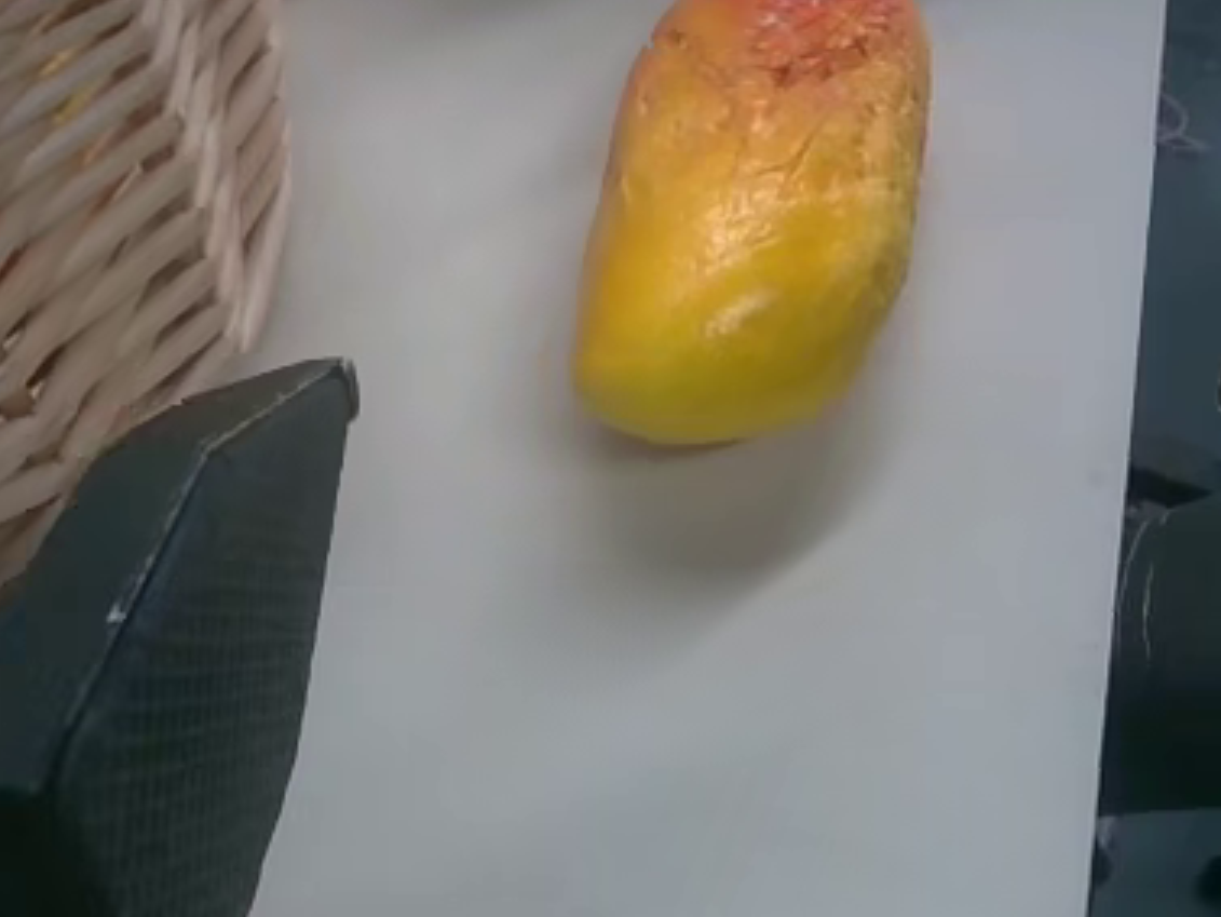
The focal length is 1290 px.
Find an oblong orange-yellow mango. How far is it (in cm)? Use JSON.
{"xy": [753, 234], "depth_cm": 17.9}
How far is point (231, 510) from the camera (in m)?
0.075
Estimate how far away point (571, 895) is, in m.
0.166
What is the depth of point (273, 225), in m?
0.199
